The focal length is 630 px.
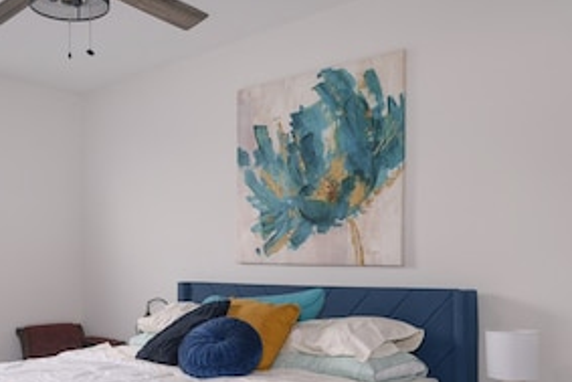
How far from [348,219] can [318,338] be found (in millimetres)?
854

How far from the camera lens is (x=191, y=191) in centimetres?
452

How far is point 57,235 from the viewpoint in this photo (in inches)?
199

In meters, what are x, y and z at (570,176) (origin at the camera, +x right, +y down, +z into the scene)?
(1.22, -0.04, 3.15)

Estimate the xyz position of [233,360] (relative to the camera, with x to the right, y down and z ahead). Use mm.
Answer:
(-246, 799, 2903)

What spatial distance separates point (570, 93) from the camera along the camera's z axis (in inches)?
126

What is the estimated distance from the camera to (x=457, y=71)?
3495 mm

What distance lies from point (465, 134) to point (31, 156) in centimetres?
328

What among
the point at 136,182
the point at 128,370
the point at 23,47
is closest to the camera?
the point at 128,370

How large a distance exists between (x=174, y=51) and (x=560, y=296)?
283cm

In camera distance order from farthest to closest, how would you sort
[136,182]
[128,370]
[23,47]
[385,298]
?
[136,182] > [23,47] > [385,298] > [128,370]

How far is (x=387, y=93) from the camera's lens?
3676 millimetres

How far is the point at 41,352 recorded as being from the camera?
4.50 metres

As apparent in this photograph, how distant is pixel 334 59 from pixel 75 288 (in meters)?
2.87

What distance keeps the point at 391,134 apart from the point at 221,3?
3.91 feet

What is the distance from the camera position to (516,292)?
127 inches

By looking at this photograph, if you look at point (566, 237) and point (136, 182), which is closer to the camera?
point (566, 237)

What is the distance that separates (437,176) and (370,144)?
410 millimetres

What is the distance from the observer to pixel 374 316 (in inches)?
136

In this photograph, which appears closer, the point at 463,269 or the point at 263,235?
the point at 463,269

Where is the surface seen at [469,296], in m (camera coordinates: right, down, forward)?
(0.86, 0.53, 3.26)

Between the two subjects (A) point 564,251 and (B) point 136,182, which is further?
(B) point 136,182

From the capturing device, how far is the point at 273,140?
13.3 ft
